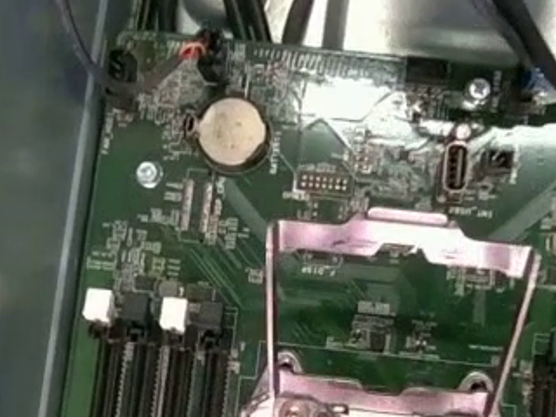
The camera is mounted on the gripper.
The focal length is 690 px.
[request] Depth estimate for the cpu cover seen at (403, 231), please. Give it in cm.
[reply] 14.8 cm
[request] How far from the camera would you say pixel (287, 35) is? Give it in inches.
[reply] 8.9 in
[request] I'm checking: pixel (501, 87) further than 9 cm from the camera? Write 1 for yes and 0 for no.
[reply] 1
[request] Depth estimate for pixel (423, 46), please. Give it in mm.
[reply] 224 mm
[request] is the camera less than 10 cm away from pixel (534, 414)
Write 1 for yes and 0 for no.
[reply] 0
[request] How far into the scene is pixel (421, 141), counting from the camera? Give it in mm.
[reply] 204 mm
